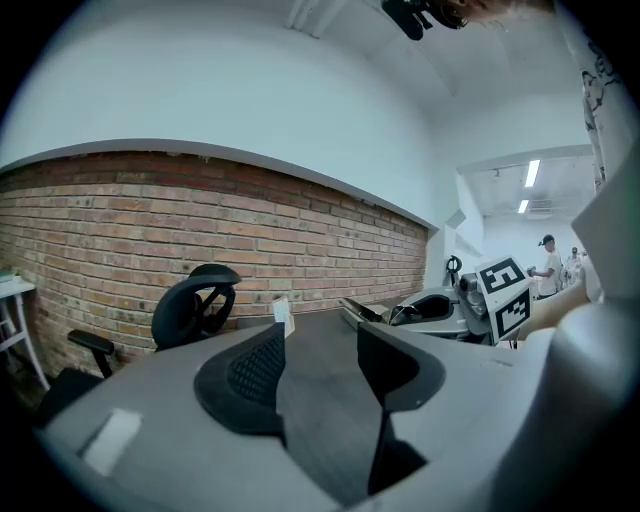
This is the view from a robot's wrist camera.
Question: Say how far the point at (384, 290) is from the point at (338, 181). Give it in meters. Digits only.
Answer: 0.837

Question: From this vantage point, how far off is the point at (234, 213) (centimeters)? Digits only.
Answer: 57.6

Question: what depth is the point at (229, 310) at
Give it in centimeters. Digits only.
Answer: 33.8

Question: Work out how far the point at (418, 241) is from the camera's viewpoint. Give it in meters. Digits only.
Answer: 1.325

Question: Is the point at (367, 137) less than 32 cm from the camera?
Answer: No.

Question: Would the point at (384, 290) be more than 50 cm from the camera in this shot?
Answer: Yes.

